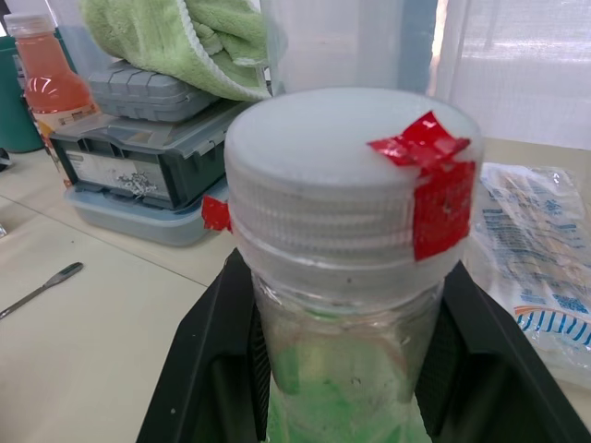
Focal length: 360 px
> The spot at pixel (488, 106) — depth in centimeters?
It's 53.3 cm away.
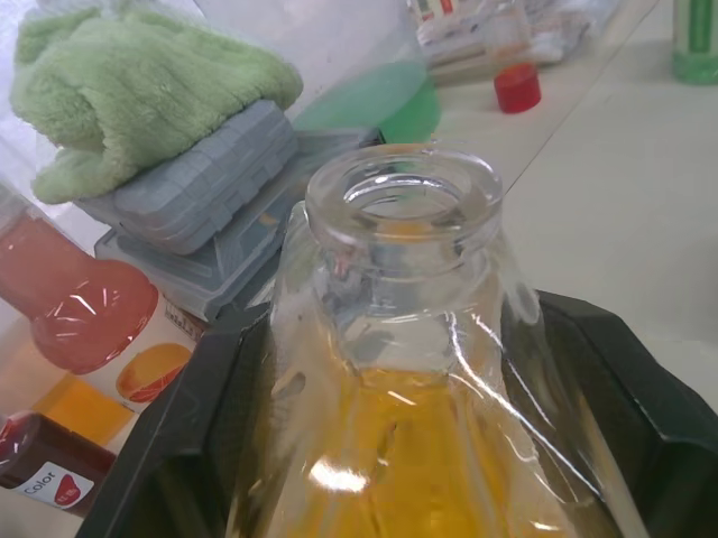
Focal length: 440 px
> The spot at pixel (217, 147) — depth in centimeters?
It's 27.2 cm away.
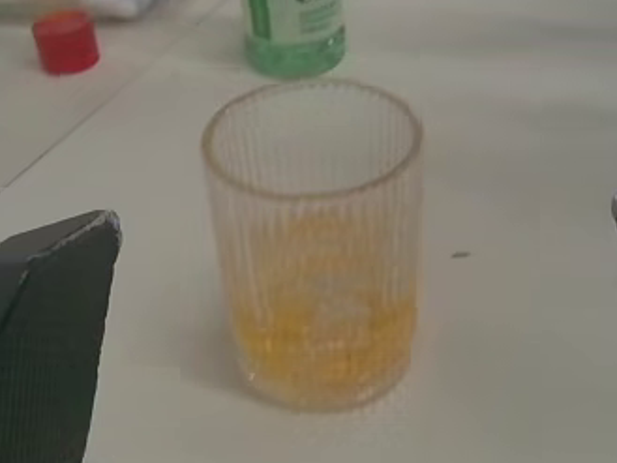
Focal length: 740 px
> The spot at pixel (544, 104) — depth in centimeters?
It's 39.7 cm away.
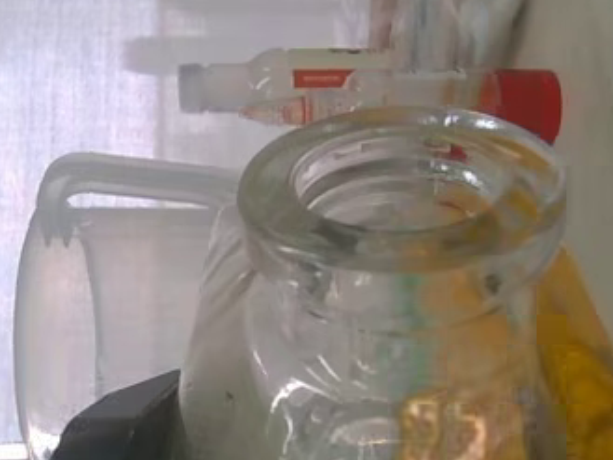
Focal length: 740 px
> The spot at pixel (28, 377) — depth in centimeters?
It's 35.8 cm away.
